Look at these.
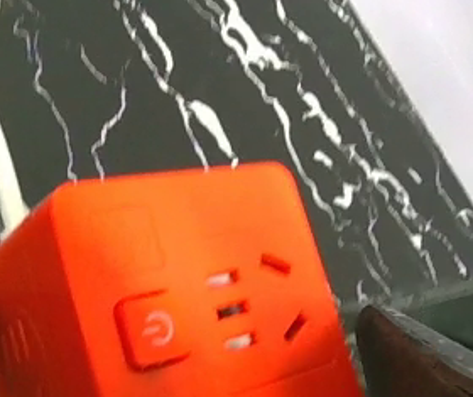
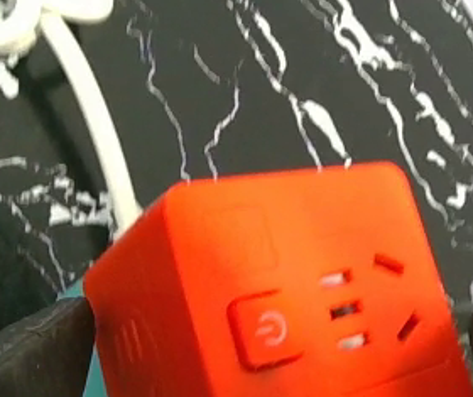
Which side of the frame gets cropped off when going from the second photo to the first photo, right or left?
Left.
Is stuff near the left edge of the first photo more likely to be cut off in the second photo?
No.
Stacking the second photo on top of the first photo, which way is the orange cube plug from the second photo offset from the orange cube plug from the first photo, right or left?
Right.
